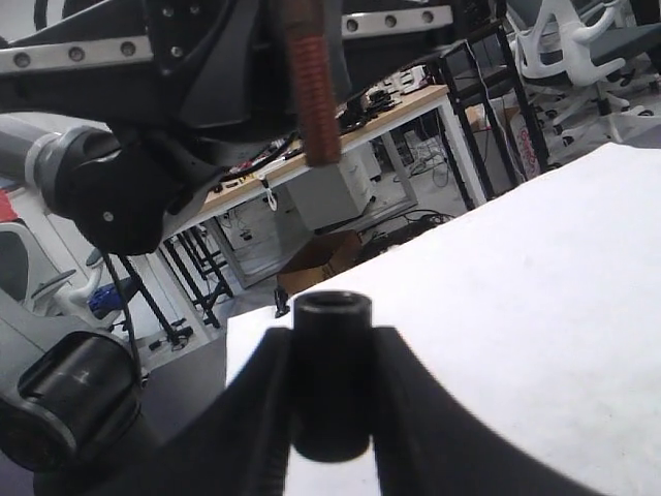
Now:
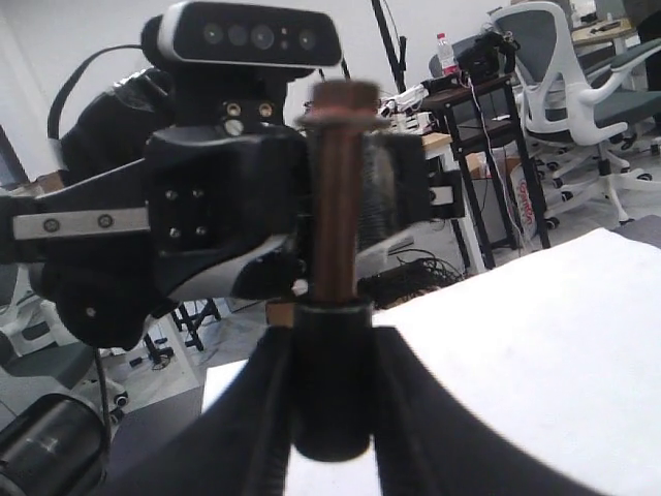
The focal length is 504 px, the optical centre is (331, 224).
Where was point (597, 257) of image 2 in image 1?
[609, 168]
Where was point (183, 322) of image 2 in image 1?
[198, 303]
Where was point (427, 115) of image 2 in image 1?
[421, 68]
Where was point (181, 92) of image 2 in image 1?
moved
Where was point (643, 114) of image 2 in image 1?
[637, 49]
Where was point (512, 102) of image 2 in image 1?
[508, 50]
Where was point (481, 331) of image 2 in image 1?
[498, 249]
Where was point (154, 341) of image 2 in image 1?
[171, 324]
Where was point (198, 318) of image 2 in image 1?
[212, 297]
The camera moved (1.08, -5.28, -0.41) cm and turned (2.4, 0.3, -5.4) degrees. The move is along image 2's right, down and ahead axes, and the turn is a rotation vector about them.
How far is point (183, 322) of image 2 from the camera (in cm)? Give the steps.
Same point in image 1: (198, 303)
Lens distortion: small
With the camera's turn undone = (198, 303) rotated by (-2.4, -0.3, 5.4) degrees = (186, 312)
Disparity in y = 312 − 322 = -10 px
Pixels from centre = 312 − 224 = 88 px
Depth = (focal length × move down − pixels from centre × move ahead) ÷ disparity = (504 × (-5.28) − 88 × (-0.41)) ÷ (-10) = (-2661.12 − (-36.08)) ÷ (-10) = -2625.04 ÷ (-10) = 262.5 cm
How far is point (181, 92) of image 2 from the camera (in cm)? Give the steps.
Same point in image 1: it moved, so can't triangulate
Depth ≈ 19.8 cm
